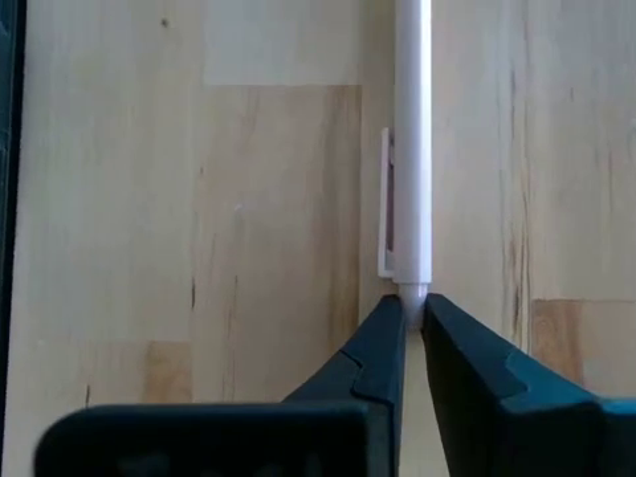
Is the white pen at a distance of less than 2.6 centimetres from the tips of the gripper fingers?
nope
